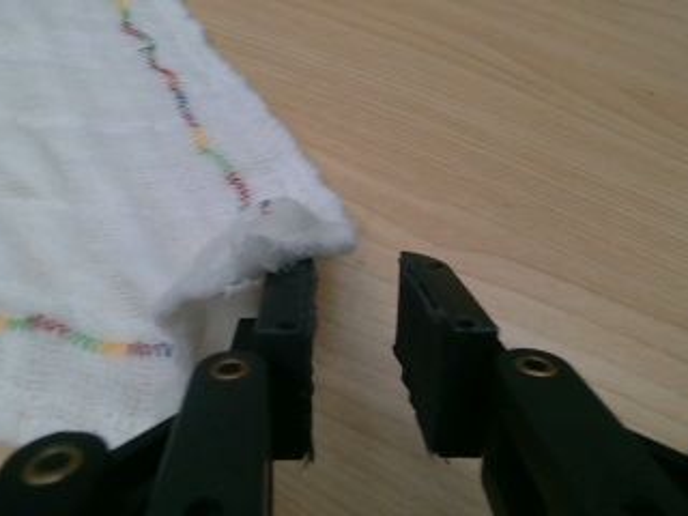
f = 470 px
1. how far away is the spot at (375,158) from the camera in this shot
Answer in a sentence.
From where the picture was taken, the spot at (375,158) is about 177mm away.
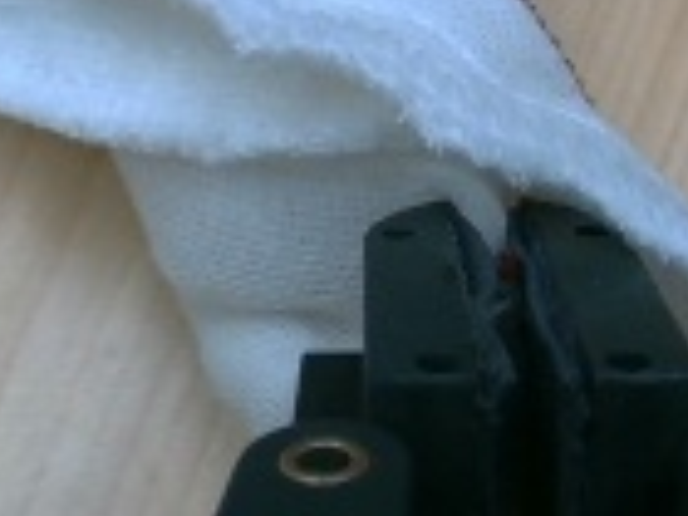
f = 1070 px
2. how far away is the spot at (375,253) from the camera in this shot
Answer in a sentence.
From where the picture was taken, the spot at (375,253) is about 99mm away.
